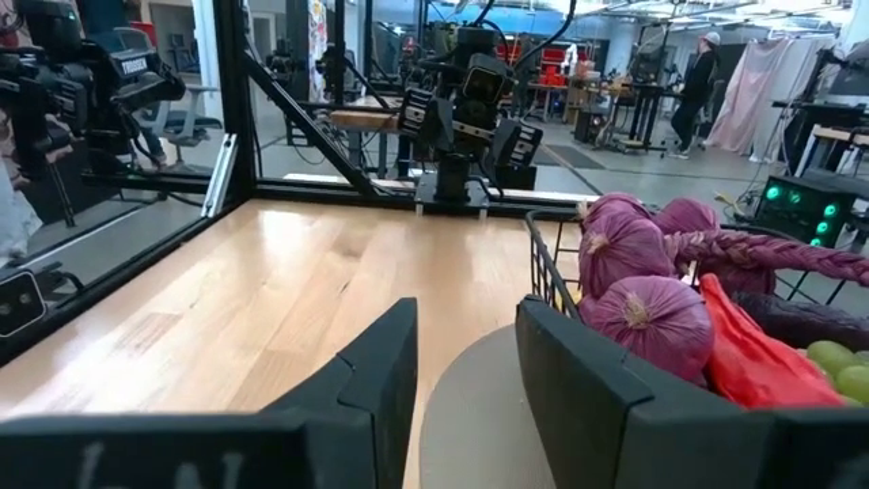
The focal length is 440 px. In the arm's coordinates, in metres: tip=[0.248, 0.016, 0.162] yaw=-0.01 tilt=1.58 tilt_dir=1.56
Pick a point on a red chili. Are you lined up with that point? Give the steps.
Red chili: at (739, 356)
Spot straight below the gripper: below the image
Offset right in the image ≈ 0.122 m
Offset up in the image ≈ 0.062 m
Image right, in the arm's axes = (cos(yaw), sin(yaw)) = (cos(-0.01), sin(-0.01)) = (1.000, -0.010)
Image up, in the arm's axes = (-sin(yaw), cos(yaw)) = (0.010, 1.000)
Move = offset right × image right + offset up × image up = 0.122 × (1.000, -0.010) + 0.062 × (0.010, 1.000) = (0.123, 0.061) m
Target = tip + move = (0.248, 0.016) + (0.123, 0.061) = (0.371, 0.077) m
Distance to move = √(0.123² + 0.061²) = 0.137 m
Lined up (within 0.02 m)? 0.137 ≥ 0.02, so no
